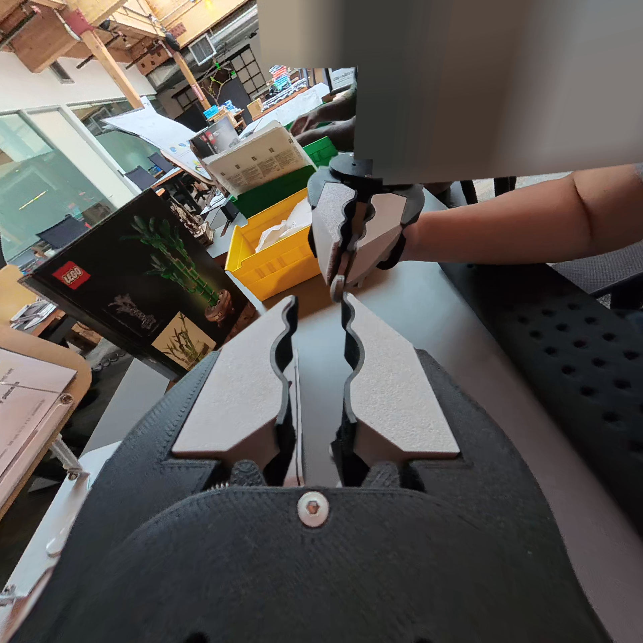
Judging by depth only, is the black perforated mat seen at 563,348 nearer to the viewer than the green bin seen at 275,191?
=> Yes
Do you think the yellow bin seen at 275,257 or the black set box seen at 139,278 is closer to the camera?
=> The black set box
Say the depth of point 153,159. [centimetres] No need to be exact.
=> 476cm
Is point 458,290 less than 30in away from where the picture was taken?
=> Yes
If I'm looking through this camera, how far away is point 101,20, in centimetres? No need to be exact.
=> 442cm
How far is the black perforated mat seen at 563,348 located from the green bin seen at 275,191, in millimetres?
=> 714mm
